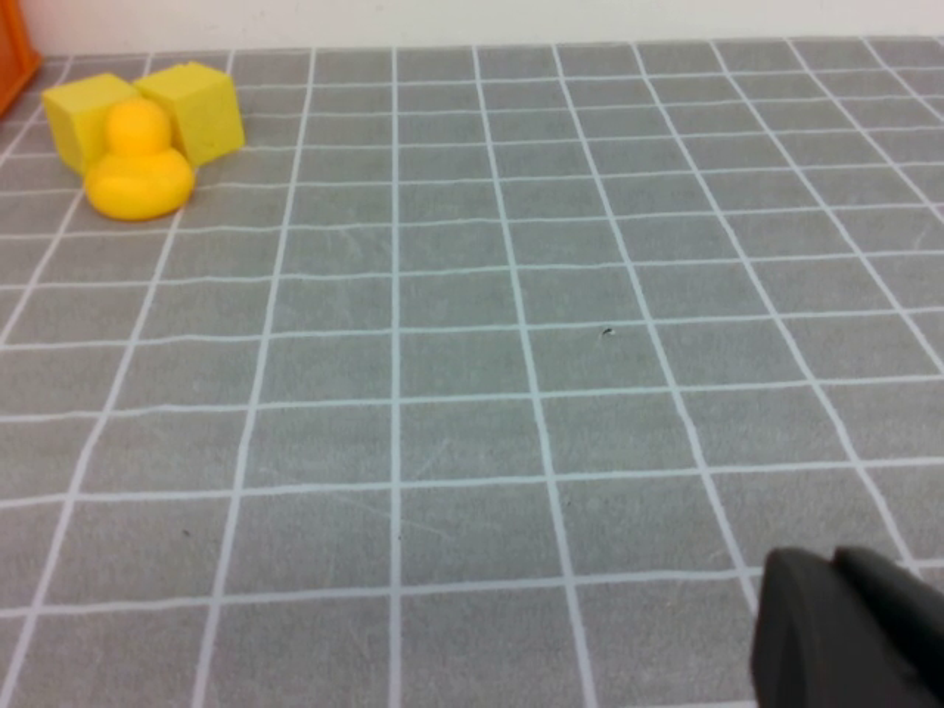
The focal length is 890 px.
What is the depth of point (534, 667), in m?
0.243
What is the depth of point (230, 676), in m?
0.239
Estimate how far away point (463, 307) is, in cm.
36.4
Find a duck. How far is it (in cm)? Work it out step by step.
Position in the image: (142, 180)
Opposite edges: (107, 112), (155, 217)
Apparent size = sqrt((155 - 107)^2 + (217 - 112)^2) = 115 px
Actual size: about 5.1 cm
Distance from the camera = focal length * actual size / apparent size = 890 * 5.1 / 115 = 39.5 cm
